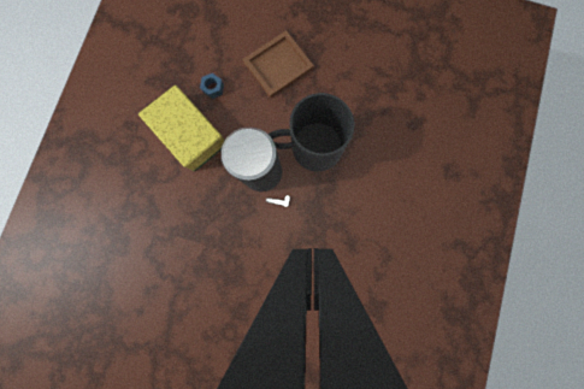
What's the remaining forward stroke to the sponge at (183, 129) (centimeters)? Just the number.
30.1
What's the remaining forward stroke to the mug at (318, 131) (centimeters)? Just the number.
34.4
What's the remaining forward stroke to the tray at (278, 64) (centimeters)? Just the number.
41.2
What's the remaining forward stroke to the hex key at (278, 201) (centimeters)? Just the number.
27.1
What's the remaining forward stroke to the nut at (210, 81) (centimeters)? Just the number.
38.3
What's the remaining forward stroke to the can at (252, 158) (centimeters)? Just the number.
20.0
